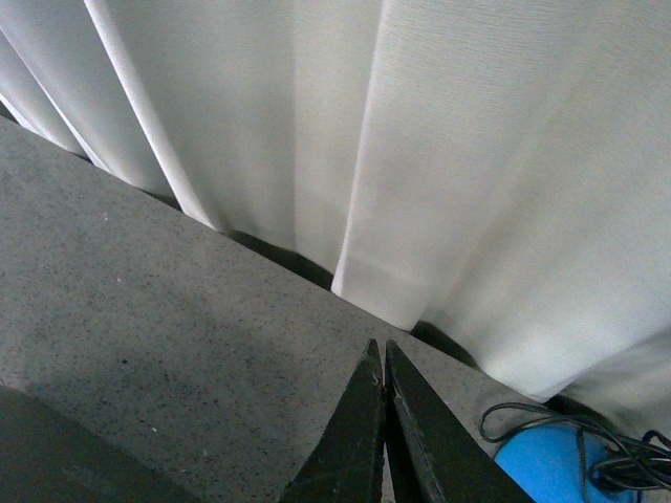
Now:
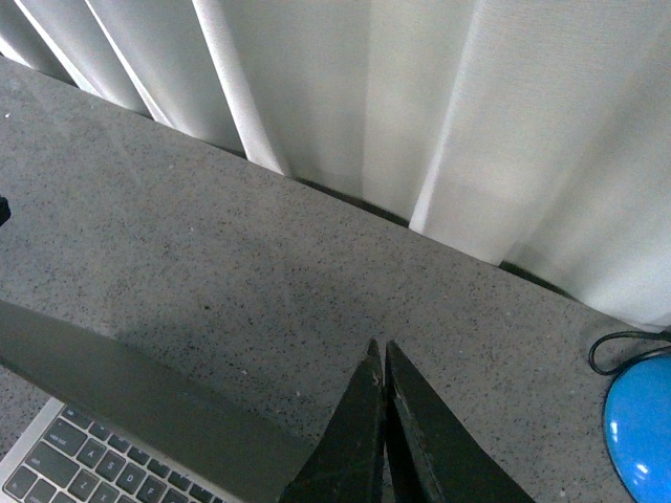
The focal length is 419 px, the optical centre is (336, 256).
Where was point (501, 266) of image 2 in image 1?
[412, 332]
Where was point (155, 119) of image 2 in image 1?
[94, 164]
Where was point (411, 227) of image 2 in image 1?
[332, 290]
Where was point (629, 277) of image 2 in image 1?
[515, 354]
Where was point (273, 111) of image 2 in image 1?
[204, 175]
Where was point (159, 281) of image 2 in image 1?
[79, 332]
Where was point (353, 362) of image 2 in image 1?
[262, 422]
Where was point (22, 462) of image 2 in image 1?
out of view
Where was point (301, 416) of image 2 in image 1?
[205, 476]
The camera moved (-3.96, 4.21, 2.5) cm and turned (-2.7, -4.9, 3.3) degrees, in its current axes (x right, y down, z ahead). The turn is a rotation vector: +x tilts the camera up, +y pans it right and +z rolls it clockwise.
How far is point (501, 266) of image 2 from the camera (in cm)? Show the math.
Match in image 1: (412, 332)
Lens distortion: small
Without the rotation = (412, 332) rotated by (2.7, 4.9, -3.3) degrees = (453, 307)
Disparity in x = 453 − 501 = -48 px
Pixels from centre = 453 − 336 = 117 px
Depth = (focal length × move right − pixels from centre × move ahead) / disparity = (419 × (-3.96) − 117 × 2.5) / (-48) = (-1659.24 − 292.5) / (-48) = -1951.74 / (-48) = 40.7 cm
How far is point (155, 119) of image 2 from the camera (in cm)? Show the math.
Match in image 1: (94, 164)
Lens distortion: small
Without the rotation = (94, 164) rotated by (2.7, 4.9, -3.3) degrees = (132, 160)
Disparity in y = 160 − 119 = 41 px
Pixels from centre = 160 − 256 = -96 px
Depth = (focal length × move down − pixels from centre × move ahead) / disparity = (419 × 4.21 − (-96) × 2.5) / 41 = (1763.99 − (-240)) / 41 = 2003.99 / 41 = 48.9 cm
